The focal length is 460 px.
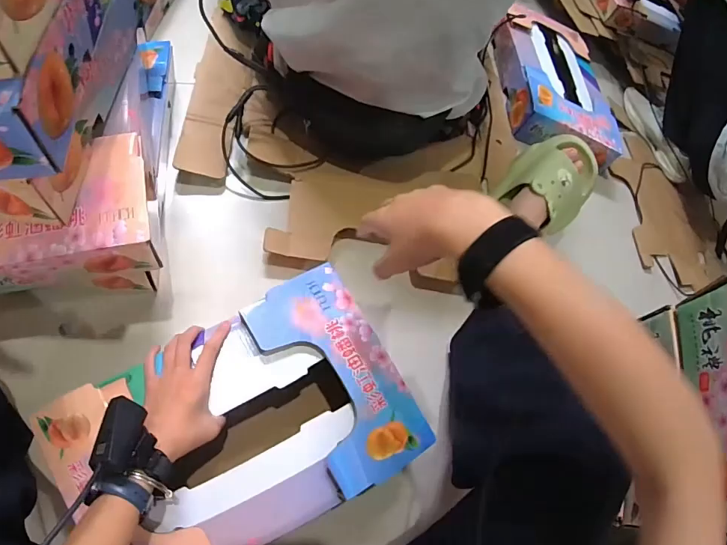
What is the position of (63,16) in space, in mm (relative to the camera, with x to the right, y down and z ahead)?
(-212, -207, 257)

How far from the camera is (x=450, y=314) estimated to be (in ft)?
2.188

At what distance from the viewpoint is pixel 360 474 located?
0.456 meters

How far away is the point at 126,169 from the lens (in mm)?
409

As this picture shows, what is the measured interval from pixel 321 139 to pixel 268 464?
18.39 inches

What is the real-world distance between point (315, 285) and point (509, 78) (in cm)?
69.5

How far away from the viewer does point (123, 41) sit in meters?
0.435

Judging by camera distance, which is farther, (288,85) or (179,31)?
(179,31)

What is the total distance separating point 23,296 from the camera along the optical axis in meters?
0.512

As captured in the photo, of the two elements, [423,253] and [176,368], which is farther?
[176,368]

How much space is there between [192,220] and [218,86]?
253 mm

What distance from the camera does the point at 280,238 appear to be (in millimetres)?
618

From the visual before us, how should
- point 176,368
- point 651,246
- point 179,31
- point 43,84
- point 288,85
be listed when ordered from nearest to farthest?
point 43,84
point 176,368
point 288,85
point 179,31
point 651,246

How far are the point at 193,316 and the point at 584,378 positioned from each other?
47.7 cm

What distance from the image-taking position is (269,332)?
1.599 feet

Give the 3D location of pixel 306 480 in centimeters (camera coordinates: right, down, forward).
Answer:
(-5.0, 21.7, 44.6)

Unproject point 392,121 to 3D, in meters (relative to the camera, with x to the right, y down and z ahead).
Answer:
(0.049, -0.213, 0.634)

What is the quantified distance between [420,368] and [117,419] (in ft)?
1.368

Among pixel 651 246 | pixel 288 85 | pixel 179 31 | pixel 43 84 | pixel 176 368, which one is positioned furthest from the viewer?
pixel 651 246

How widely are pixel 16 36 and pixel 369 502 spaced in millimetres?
612

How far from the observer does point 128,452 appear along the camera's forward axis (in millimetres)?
321

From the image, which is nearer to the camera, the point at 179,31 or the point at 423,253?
the point at 423,253

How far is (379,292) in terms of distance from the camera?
2.159ft
